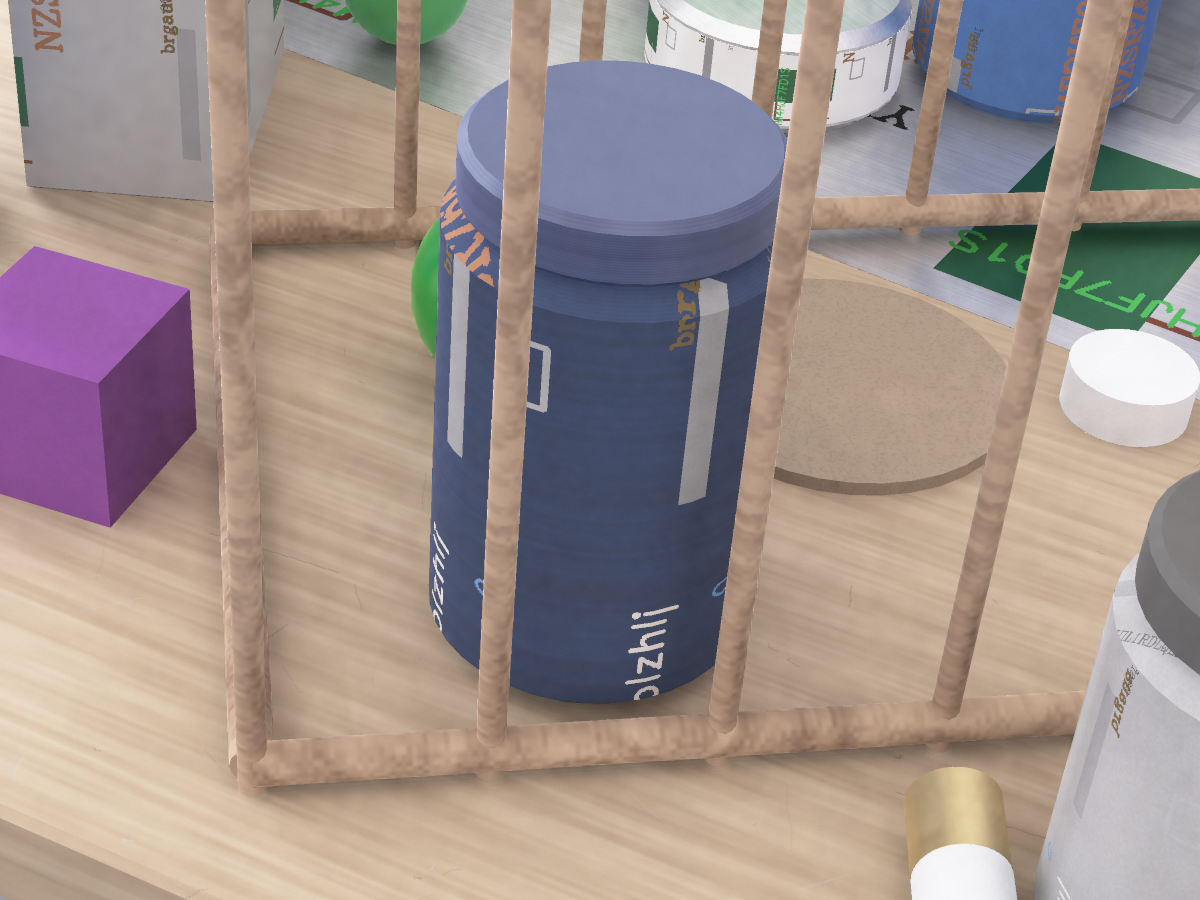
Q1. How far is the cube at (90, 383) from where the picture was taken in centimetres? Format: JSON
A1. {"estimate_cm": 51.9}

Q2. Would you say the coaster at (884, 393) is behind the jar at (607, 374), depth-wise, from the camera's view? Format: JSON
A2. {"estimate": true}

Q3. Based on this photo, what's the distance between the battery at (958, 837) and the coaster at (884, 393) in centimetres? Format: JSON
A3. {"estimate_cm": 17.5}

Q4. Checking: how far is the spot at (437, 666) from my camera right now in centimetres? Format: JSON
A4. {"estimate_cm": 51.5}

Q5. As seen in the photo, which lies farther from the camera: the battery at (958, 837) or the spot at (105, 103)? Format: JSON
A5. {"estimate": "spot at (105, 103)"}

